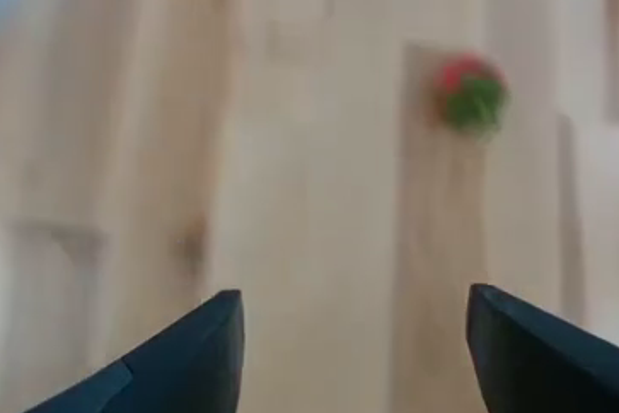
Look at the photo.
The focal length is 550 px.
The span of the strawberry at 473,96 from edge to edge is 3.2 centimetres.
The estimated depth of the strawberry at 473,96 from the camera is 26.1 centimetres.
